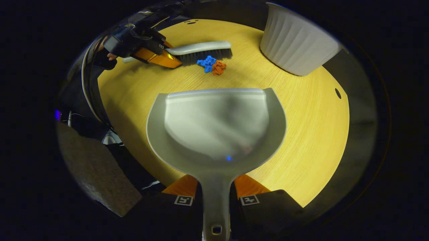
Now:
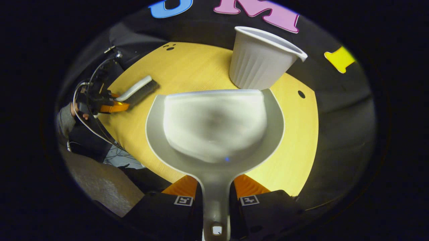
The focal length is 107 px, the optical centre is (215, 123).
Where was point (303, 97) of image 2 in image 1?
[340, 97]
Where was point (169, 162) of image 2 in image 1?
moved
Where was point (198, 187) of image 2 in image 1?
on the gripper
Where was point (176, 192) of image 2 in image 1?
on the gripper
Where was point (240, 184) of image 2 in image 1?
on the gripper
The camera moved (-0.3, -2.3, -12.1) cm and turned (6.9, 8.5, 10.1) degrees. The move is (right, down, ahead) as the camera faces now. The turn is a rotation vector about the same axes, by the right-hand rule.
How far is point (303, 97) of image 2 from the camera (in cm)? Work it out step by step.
In image 1: (340, 97)
Lens distortion: too large to triangulate
Estimated depth ≈ 39.1 cm
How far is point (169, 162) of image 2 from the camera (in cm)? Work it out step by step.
In image 1: it moved, so can't triangulate
Estimated depth ≈ 12.0 cm
